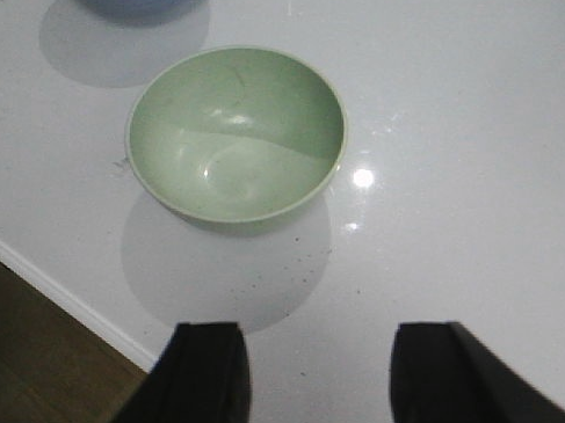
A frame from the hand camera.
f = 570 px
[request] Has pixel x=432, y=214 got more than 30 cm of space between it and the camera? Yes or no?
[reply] yes
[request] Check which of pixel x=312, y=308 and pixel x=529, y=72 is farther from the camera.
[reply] pixel x=529, y=72
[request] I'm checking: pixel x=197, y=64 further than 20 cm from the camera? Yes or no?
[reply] yes
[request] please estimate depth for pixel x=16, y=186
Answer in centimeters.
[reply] 40.1 cm
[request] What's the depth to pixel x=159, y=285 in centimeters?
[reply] 36.2 cm
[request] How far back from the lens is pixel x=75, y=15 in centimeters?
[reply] 48.0 cm
